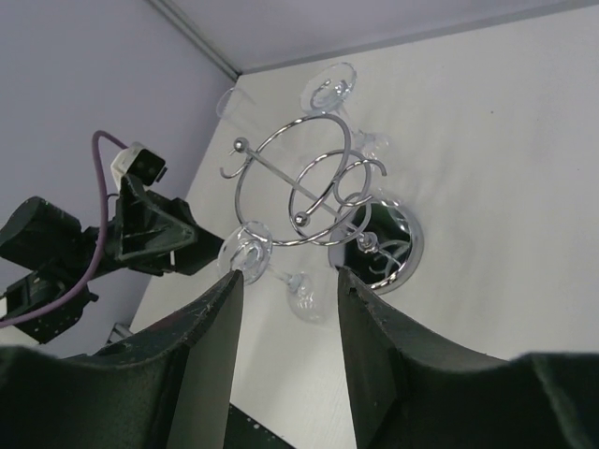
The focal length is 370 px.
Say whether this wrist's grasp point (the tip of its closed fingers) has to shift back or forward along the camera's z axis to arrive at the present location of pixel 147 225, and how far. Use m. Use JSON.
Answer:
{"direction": "forward", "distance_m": 0.215}

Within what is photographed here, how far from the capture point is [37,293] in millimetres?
401

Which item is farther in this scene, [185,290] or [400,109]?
[185,290]

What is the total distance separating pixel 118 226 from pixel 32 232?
0.094 m

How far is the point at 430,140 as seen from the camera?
0.568 meters

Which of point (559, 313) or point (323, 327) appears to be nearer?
point (559, 313)

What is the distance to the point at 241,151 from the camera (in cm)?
32.2

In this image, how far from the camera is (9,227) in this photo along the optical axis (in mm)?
386

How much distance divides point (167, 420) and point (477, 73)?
64.7 centimetres

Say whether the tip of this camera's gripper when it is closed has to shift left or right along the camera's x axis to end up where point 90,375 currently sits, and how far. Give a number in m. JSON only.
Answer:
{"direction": "left", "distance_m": 0.020}

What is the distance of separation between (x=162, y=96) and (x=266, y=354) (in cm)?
66.7

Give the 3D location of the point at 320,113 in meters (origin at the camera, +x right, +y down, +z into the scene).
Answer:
(0.022, -0.119, 0.383)

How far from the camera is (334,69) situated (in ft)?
1.308

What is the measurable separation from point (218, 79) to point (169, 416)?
1.058m

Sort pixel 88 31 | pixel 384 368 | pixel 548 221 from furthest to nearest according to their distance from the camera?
pixel 88 31
pixel 548 221
pixel 384 368

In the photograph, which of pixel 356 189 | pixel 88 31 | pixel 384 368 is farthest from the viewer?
pixel 88 31

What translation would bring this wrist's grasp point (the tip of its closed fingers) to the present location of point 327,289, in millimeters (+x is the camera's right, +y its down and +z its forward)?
(47, 77, 427)

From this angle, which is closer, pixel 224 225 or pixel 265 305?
pixel 265 305

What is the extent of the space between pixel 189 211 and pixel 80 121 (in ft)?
1.598

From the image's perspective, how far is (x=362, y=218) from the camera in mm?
555

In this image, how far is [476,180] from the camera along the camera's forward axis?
50.2 centimetres

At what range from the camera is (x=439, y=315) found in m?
0.465

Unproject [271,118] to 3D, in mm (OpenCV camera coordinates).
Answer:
(-62, -248, 832)

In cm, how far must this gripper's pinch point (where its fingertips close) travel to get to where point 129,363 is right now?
9.2

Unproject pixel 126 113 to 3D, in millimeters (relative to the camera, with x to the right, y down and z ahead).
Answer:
(-397, -263, 838)

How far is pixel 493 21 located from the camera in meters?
0.586

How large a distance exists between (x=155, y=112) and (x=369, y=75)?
518 millimetres
